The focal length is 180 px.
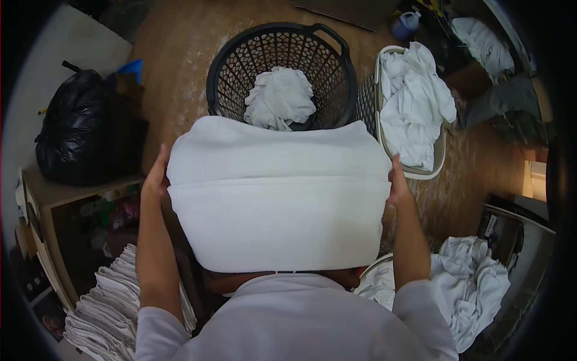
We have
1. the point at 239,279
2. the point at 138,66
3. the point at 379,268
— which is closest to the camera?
the point at 239,279

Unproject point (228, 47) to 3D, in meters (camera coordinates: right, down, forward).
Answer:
(-0.162, -0.430, 0.456)

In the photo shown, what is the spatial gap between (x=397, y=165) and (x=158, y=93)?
116.4 centimetres

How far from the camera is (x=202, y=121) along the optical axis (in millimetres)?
429

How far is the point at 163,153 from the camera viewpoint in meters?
0.39

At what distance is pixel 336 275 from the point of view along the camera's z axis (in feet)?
1.20

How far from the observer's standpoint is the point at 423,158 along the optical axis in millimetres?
464

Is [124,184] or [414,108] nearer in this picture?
[414,108]

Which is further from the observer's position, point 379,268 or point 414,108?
point 379,268

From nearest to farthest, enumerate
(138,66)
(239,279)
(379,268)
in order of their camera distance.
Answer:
(239,279) → (379,268) → (138,66)

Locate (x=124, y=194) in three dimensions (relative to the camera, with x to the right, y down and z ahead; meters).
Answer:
(-0.891, 0.068, 0.774)

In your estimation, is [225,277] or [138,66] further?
[138,66]

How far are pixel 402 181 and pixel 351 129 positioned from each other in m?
0.19

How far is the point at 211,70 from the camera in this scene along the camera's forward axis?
473 millimetres

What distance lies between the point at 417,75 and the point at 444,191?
980 mm

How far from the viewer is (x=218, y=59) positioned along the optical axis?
463 mm

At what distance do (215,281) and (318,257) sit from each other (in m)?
0.25

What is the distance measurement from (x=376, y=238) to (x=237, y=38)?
0.70 meters

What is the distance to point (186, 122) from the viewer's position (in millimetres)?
850

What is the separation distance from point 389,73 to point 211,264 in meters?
0.71

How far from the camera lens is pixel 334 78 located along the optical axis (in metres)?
0.57

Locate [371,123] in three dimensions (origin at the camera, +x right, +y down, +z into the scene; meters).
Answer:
(0.311, -0.199, 0.546)

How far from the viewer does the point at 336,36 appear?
1.361 ft
